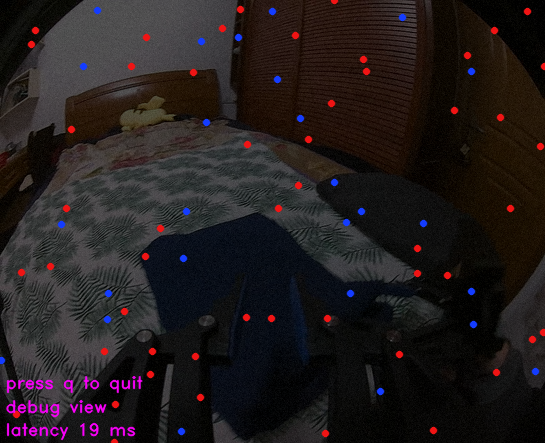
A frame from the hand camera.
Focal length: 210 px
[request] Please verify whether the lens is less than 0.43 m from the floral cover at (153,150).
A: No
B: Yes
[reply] A
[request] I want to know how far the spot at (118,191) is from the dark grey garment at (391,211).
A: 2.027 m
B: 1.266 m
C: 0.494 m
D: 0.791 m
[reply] D
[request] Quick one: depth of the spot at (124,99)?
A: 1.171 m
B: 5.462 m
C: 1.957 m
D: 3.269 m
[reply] A
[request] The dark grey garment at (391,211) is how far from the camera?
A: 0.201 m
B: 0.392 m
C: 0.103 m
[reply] B
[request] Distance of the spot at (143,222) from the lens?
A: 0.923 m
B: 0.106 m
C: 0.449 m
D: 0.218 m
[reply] C
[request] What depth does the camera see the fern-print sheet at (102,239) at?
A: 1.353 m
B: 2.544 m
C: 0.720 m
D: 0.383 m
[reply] D
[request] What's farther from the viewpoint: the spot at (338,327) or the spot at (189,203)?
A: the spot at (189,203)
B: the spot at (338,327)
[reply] A
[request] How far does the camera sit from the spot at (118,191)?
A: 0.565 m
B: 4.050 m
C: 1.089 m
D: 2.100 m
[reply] A
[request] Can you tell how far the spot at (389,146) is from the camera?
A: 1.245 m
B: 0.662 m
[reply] B
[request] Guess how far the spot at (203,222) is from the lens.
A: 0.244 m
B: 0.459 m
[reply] B
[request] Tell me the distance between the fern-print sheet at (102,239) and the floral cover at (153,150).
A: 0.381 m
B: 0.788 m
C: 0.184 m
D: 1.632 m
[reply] B
